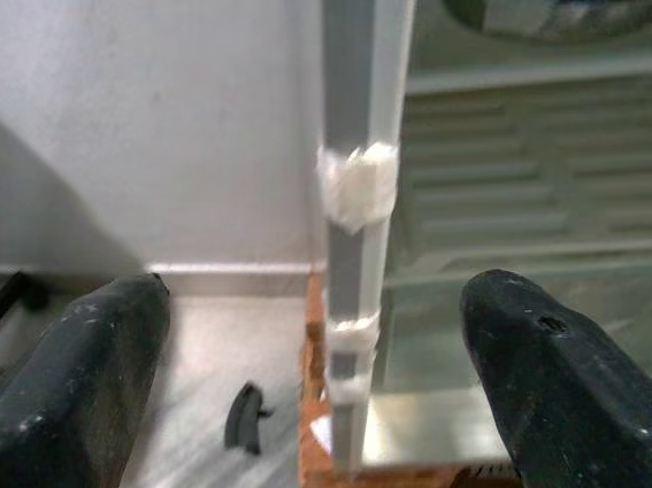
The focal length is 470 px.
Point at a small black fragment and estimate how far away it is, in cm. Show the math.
Location: (244, 416)
Endpoints: (240, 447), (258, 386)
Apparent size = √((258 − 240)² + (447 − 386)²) = 64 px
Real size ≈ 11.2 cm
Distance from the camera = focal length × real size ÷ apparent size = 470 × 11.2 ÷ 64 = 82.2 cm
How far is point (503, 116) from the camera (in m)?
0.487
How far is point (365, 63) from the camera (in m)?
0.168
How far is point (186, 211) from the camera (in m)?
0.830
